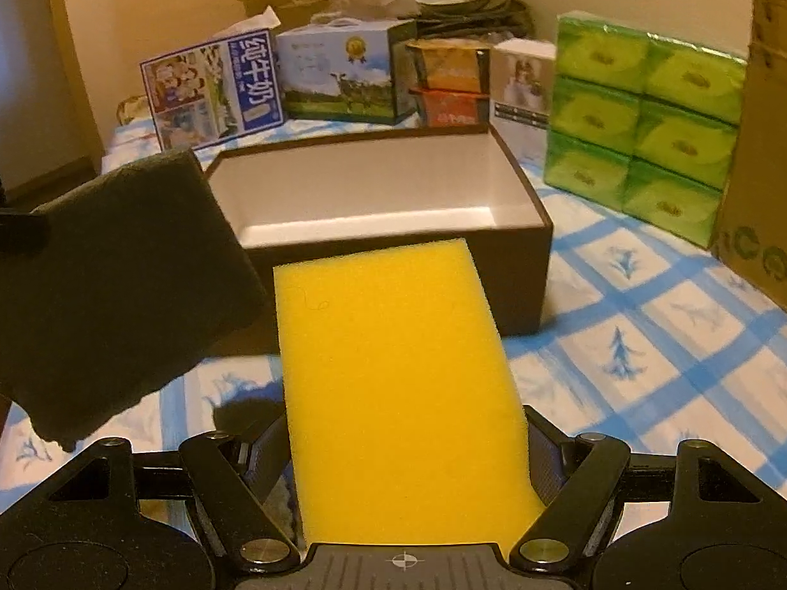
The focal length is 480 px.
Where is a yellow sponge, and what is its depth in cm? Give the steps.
Position in the image: (406, 420)
Edge pixels: (289, 427), (516, 392)
Size in pixels = √((516 − 289)² + (427 − 392)²) = 230 px
Physical size ≈ 6.1 cm
Depth = focal length × physical size / size in pixels = 480 × 6.1 / 230 = 12.7 cm
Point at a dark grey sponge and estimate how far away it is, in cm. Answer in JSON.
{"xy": [141, 276], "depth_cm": 21.1}
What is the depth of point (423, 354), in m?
0.132
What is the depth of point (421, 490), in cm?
11.0
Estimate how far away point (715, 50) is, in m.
0.409
